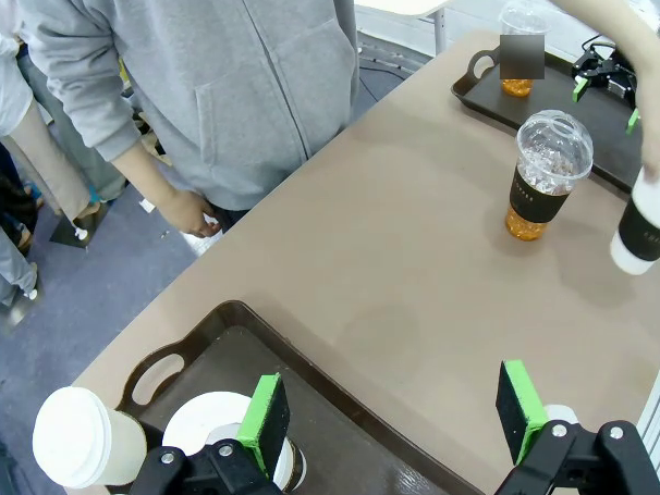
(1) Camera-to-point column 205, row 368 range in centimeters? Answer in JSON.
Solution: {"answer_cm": 44.6}
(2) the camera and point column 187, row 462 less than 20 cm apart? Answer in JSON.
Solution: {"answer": true}
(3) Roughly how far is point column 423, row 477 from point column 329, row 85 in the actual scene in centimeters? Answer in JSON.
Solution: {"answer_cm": 54.8}
